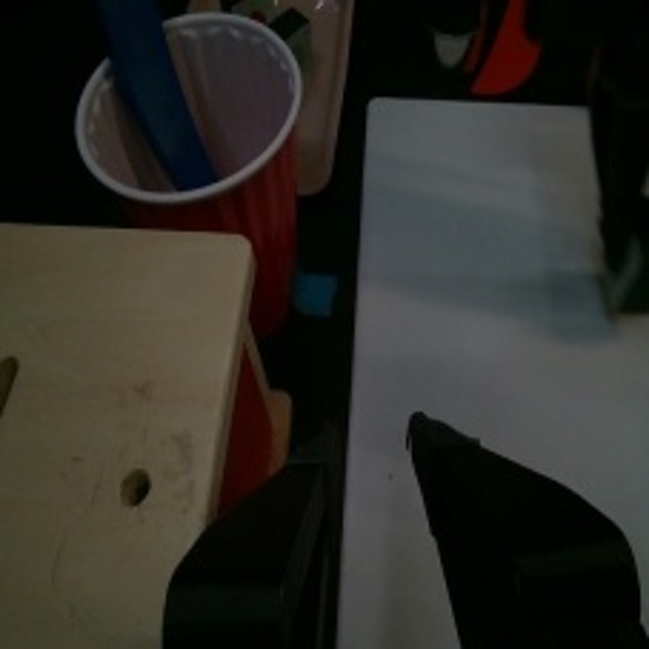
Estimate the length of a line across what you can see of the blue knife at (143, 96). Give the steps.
True size ~ 2.5 cm
Opposite edges: (123, 103), (180, 84)
Apparent size = sqrt((180 - 123)**2 + (103 - 84)**2) = 60 px
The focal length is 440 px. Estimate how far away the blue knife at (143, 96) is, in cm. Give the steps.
Depth = focal length * true size / apparent size = 440 * 2.5 / 60 = 18.3 cm
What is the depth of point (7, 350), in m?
0.138
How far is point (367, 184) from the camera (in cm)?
29.2
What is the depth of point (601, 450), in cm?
22.5
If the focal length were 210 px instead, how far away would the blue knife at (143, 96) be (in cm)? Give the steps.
Depth = focal length * true size / apparent size = 210 * 2.5 / 60 = 8.8 cm
